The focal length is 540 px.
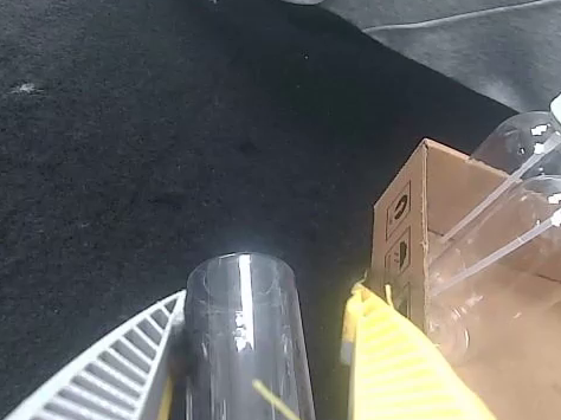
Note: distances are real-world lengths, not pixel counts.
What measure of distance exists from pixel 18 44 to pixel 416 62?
29.7cm

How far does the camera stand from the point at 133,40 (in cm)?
32.2

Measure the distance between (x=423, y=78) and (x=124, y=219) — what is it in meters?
0.28

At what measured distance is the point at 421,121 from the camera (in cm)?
38.9

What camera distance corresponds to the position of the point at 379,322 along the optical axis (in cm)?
12.8

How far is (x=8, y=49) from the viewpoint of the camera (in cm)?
27.9

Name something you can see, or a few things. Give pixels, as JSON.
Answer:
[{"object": "clear bottle", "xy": [244, 376]}]

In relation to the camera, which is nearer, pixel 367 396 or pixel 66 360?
pixel 367 396

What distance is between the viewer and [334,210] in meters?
0.30

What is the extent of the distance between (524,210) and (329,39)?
23.1cm

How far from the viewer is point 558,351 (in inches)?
11.50

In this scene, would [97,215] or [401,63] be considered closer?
[97,215]

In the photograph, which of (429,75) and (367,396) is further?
(429,75)

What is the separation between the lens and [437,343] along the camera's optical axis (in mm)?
261

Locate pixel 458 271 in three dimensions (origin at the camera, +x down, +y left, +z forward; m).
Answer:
(0.031, -0.089, 0.276)

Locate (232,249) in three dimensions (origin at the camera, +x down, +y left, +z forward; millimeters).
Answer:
(19, 23, 255)

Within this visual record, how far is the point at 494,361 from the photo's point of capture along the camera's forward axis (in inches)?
10.69

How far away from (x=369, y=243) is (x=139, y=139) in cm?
13.5
